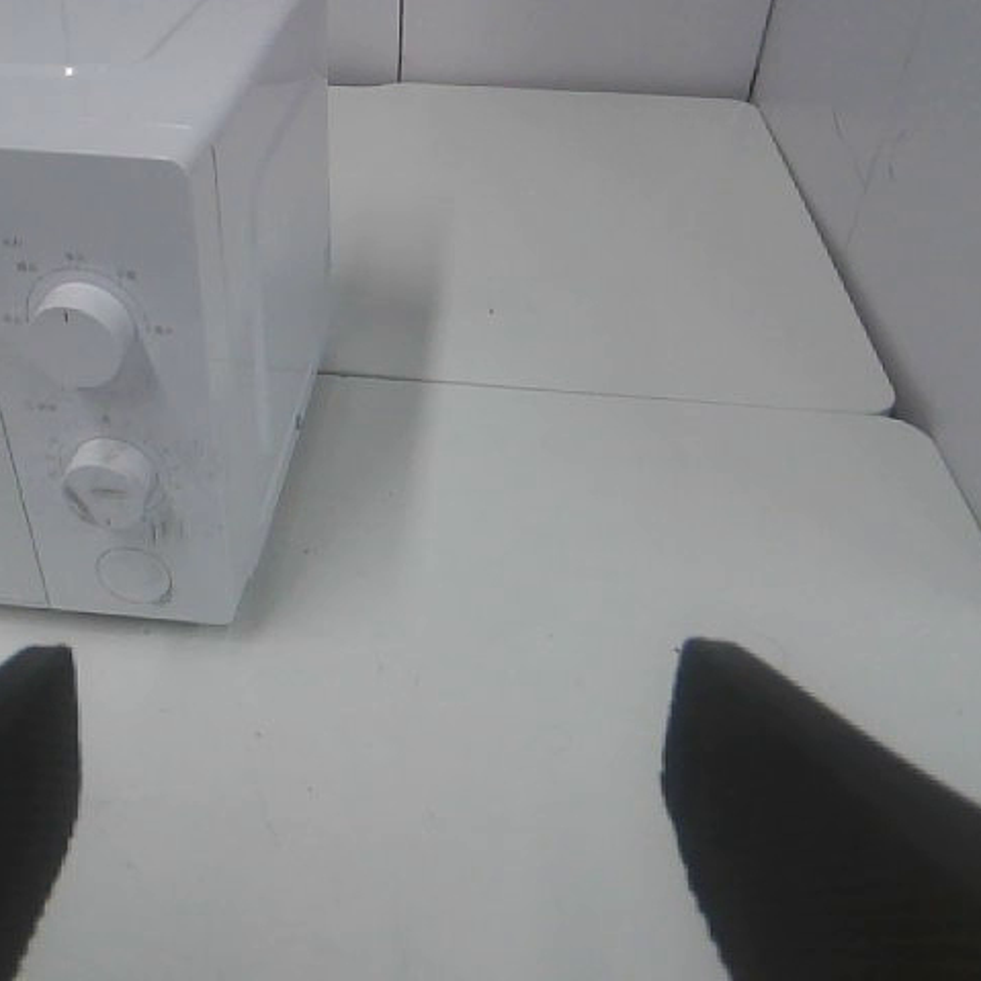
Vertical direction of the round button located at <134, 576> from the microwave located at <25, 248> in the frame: down
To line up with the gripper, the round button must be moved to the right in this image.
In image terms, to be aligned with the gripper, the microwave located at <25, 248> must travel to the right.
